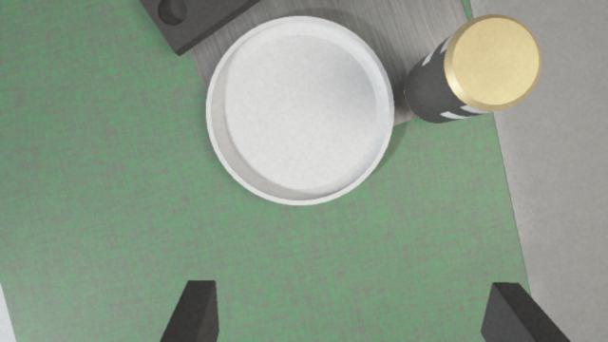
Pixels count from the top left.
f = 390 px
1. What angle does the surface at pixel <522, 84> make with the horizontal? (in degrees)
0
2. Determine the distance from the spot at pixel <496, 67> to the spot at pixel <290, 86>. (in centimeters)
18.7
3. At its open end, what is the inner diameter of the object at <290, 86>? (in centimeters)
17.1
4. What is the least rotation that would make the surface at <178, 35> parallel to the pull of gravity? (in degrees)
90
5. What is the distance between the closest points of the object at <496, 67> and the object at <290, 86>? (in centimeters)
1.3
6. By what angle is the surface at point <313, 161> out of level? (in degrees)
0
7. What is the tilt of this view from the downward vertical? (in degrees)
3
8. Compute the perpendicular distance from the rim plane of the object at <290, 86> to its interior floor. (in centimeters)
1.0
